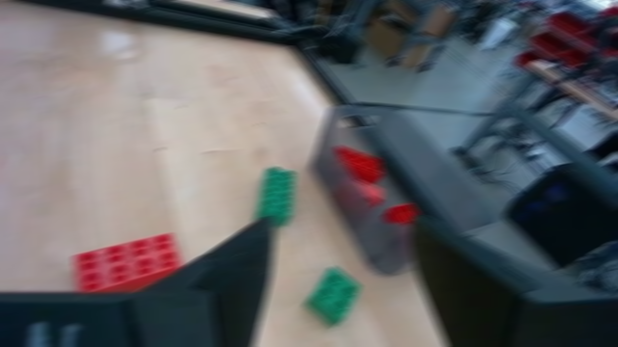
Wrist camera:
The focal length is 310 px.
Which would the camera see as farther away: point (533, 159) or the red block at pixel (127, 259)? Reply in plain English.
Between point (533, 159) and the red block at pixel (127, 259), the one lying at greater depth is point (533, 159).
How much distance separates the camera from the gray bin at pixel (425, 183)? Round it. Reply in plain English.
The gray bin at pixel (425, 183) has a depth from the camera of 0.4 m.
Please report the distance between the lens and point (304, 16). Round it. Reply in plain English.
Point (304, 16) appears at a camera distance of 3.0 m.
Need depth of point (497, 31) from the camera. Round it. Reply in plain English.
From the lens, point (497, 31) is about 4.3 m away.
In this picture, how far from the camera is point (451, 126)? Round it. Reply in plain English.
The distance between the lens and point (451, 126) is 2.9 m.
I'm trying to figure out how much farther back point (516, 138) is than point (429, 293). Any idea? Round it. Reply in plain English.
The distance from the camera to point (516, 138) minus the distance to point (429, 293) comes out to 2.5 m.
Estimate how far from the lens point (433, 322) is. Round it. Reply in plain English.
Point (433, 322) appears at a camera distance of 0.3 m.
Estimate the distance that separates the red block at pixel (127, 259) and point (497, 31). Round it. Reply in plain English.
The distance of the red block at pixel (127, 259) from point (497, 31) is about 5.3 m.
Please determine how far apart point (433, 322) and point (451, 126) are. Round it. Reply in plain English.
The distance separating point (433, 322) and point (451, 126) is roughly 2.9 m.
